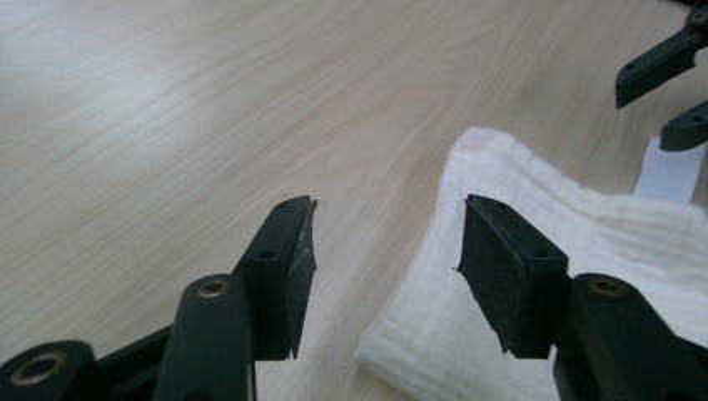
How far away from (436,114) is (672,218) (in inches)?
5.80

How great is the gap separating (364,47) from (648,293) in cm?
24.6

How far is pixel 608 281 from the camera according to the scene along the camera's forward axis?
2.69 inches

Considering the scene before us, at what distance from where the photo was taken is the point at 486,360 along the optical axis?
0.165 metres

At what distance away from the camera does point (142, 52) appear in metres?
0.260

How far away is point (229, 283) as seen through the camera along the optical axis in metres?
0.070

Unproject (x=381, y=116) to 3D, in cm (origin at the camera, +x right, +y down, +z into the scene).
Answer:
(1.8, -5.7, 24.6)

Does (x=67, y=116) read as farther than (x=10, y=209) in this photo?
Yes

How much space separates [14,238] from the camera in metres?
0.174

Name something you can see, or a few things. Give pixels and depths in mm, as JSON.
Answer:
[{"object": "cloth", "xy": [586, 226], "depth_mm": 209}]

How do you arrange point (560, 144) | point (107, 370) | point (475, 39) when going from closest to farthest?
point (107, 370) < point (560, 144) < point (475, 39)

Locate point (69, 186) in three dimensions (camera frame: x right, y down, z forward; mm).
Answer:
(-153, -8, 193)

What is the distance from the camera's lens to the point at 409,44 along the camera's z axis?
297 millimetres

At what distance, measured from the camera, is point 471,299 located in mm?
180

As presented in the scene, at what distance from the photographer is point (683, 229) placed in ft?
0.639

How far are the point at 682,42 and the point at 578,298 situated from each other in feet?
0.677

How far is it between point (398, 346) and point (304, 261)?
94mm

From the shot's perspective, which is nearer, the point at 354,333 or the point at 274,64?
the point at 354,333
